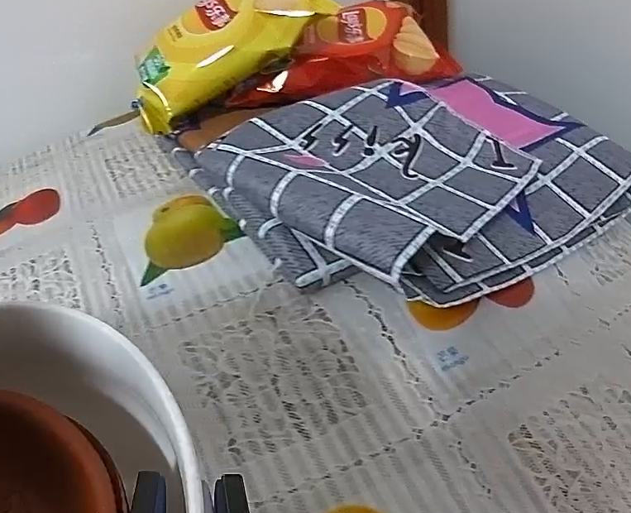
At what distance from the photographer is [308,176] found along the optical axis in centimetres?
27.1

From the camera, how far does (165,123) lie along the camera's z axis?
1.326ft

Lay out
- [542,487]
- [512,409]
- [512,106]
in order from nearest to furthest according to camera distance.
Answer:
[542,487], [512,409], [512,106]

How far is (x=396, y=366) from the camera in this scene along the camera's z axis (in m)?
0.246

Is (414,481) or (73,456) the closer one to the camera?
(73,456)

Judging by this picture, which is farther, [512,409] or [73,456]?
[512,409]

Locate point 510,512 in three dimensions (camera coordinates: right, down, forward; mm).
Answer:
(91, 103, 191)

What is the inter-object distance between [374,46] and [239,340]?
0.280 m

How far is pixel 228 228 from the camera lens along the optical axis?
332 mm

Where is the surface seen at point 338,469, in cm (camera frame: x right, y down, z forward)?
(1.3, 9.1, 20.8)

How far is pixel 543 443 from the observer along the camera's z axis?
212mm

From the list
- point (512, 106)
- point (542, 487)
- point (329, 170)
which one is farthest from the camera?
point (512, 106)

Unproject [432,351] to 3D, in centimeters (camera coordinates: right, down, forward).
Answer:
(6.1, 4.5, 25.2)

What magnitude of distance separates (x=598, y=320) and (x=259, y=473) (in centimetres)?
20.7

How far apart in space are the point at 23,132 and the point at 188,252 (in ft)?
0.925

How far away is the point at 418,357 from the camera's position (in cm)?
25.0

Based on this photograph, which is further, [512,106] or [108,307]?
[512,106]

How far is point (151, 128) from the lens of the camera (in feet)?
1.287

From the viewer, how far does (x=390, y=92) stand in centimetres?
35.4

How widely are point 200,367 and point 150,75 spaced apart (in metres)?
0.261

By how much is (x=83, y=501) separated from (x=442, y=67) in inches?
15.94

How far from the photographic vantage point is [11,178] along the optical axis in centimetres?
41.7

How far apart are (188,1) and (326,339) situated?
0.402 meters
